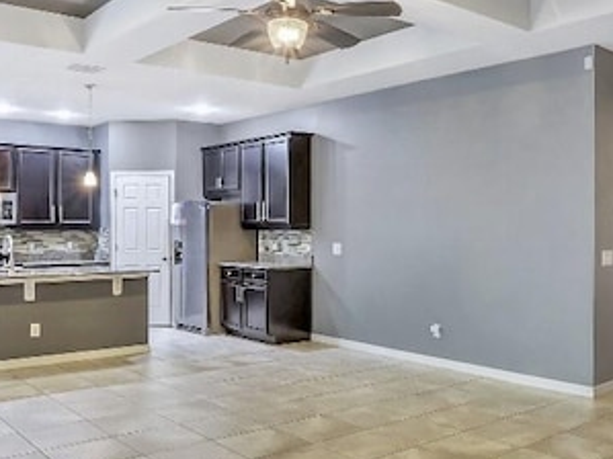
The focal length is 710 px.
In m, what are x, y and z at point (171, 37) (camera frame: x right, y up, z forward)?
(-0.99, 1.40, 5.38)

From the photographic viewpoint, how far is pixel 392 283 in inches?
280

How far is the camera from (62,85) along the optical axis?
7.20 meters

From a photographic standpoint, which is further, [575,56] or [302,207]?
[302,207]

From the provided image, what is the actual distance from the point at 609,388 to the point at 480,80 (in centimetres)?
282

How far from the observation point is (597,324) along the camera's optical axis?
213 inches

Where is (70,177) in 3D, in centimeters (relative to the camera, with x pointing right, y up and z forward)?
(-310, 68, 961)

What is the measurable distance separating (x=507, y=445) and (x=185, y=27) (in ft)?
11.6

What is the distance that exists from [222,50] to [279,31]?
3.05 meters

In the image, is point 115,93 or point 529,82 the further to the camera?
point 115,93

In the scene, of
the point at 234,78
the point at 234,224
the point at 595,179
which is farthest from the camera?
the point at 234,224

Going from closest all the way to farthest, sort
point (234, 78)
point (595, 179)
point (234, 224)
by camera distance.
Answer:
point (595, 179) → point (234, 78) → point (234, 224)

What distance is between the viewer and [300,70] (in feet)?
24.2

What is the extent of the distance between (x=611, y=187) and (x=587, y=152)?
0.40 metres

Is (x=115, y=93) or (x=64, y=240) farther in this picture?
(x=64, y=240)

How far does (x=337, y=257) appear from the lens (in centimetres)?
782

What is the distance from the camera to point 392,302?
7.10 metres

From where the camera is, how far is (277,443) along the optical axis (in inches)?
168

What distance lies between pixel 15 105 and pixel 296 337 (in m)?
4.15

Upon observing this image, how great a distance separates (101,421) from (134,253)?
194 inches

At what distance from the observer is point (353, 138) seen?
25.1 ft

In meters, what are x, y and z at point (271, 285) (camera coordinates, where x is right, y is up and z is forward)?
(-0.38, -0.64, 7.92)

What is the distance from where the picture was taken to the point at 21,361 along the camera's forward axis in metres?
6.68
